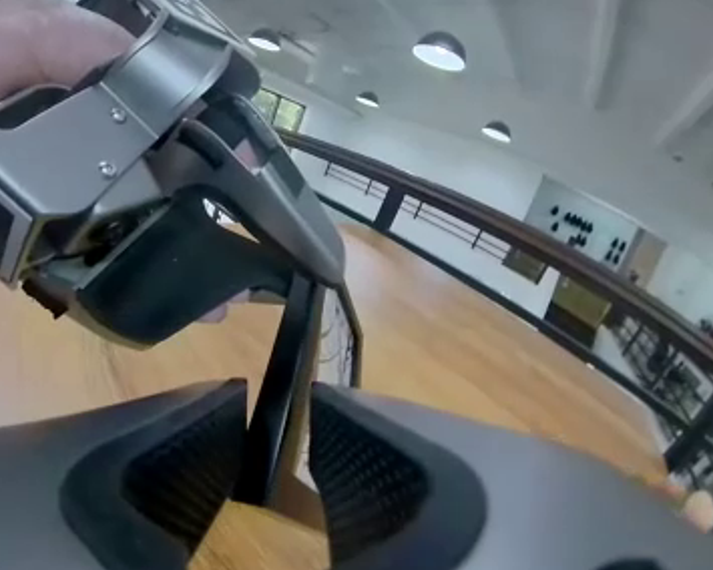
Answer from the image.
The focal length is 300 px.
camera to pixel (242, 93) distance pls
~11.6cm

Does pixel (73, 332) lie beyond 9cm of the camera?
Yes

Which object has the greater depth, pixel (531, 99) or pixel (131, 372)?
Pixel (531, 99)

Does pixel (89, 253) fall at a range of less than 23cm from the camera?
Yes

Is the separation between pixel (135, 149) and the camera under 20cm?
Yes

depth from camera for pixel (77, 47)
~6.2cm

What's the spatial distance between pixel (242, 93) and pixel (131, 372)?
~24.8cm

